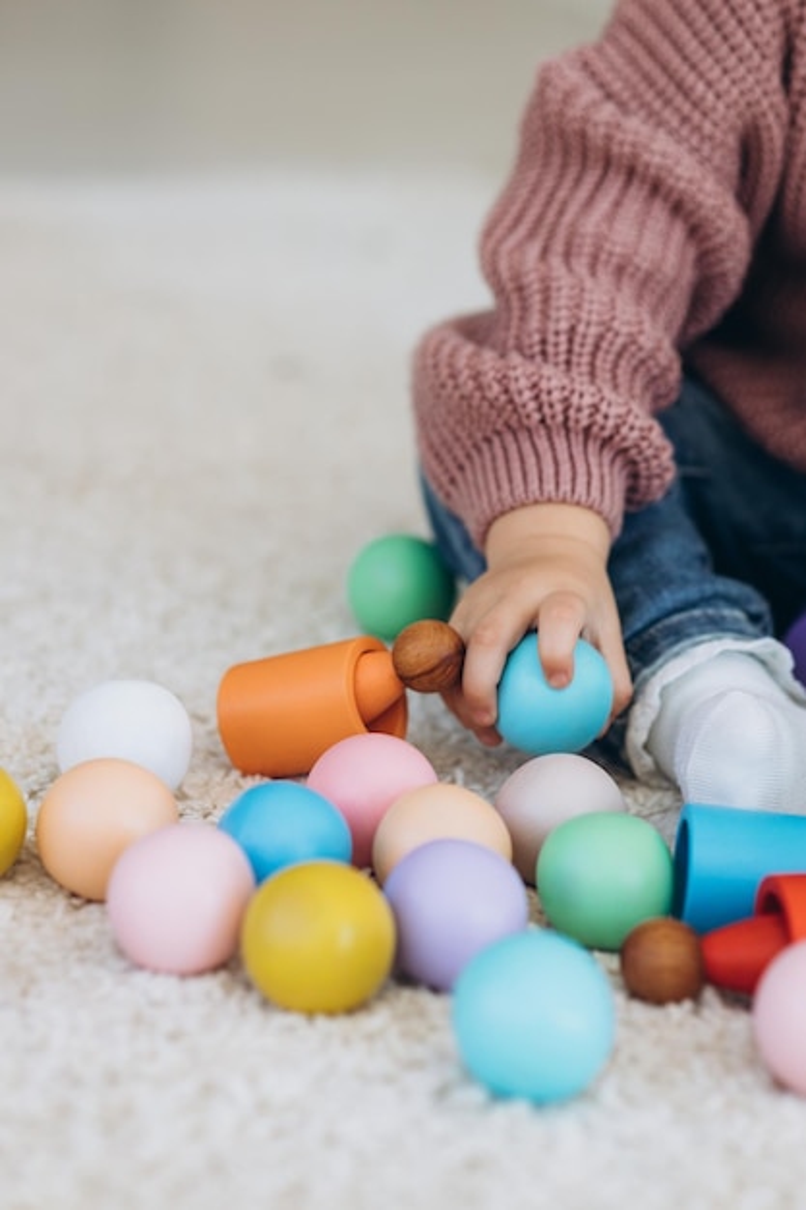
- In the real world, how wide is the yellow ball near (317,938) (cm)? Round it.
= 4
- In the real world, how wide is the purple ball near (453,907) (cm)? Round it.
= 4
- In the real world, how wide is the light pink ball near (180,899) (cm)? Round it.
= 5
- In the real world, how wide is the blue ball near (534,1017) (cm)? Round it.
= 5
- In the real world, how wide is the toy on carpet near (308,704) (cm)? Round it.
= 4
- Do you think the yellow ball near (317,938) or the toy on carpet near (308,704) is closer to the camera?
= yellow ball
